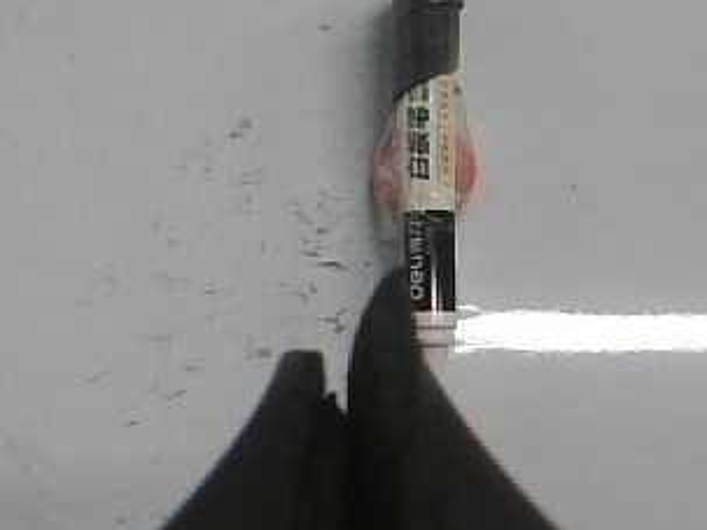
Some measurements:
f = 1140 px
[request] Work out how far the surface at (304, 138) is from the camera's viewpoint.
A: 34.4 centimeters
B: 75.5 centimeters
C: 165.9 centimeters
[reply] A
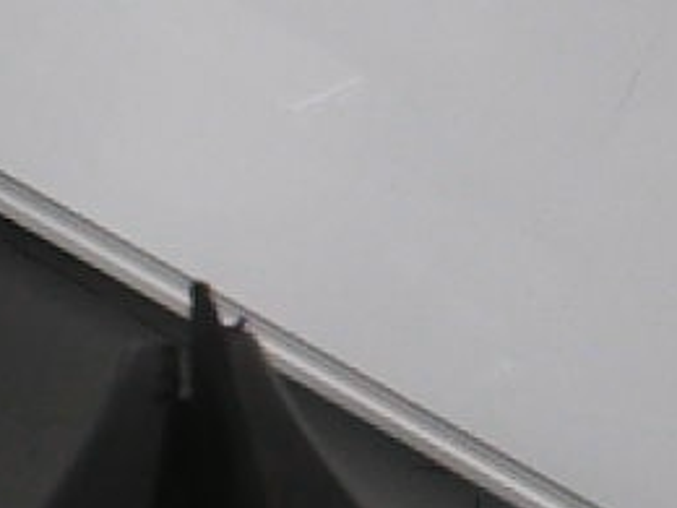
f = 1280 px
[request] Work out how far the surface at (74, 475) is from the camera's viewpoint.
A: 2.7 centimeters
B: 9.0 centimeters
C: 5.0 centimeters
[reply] B
